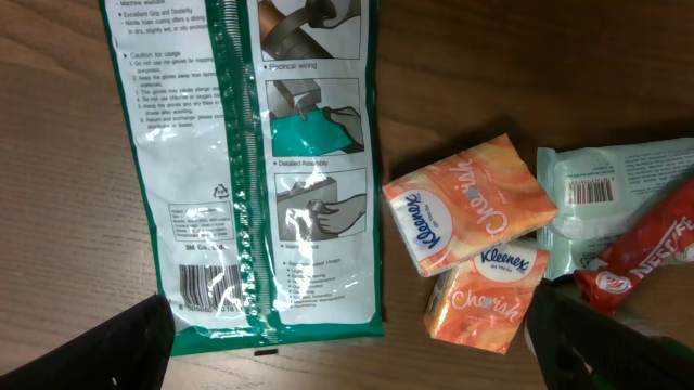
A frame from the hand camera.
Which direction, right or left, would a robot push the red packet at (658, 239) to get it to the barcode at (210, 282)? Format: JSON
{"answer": "left"}
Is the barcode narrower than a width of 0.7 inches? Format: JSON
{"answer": false}
